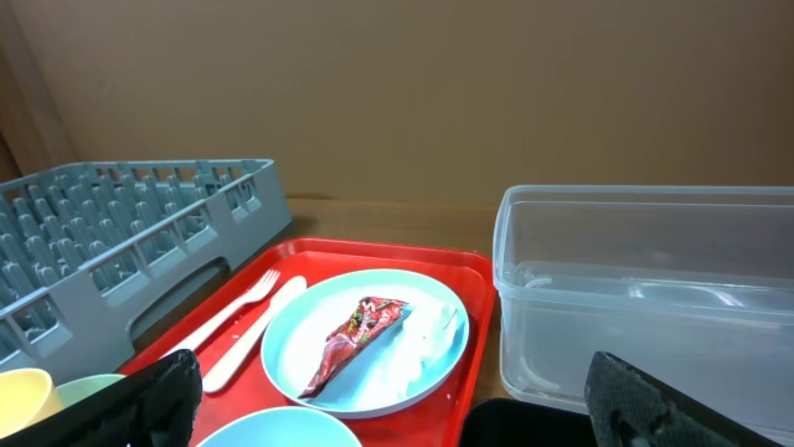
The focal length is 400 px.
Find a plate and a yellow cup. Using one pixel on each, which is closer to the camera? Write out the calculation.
Plate: at (360, 396), depth ≈ 31.2 cm
Yellow cup: at (45, 404), depth ≈ 23.0 cm
Compare the depths: 23.0 < 31.2
Answer: yellow cup
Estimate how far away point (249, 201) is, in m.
0.559
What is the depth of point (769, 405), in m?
0.234
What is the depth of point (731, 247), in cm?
36.0
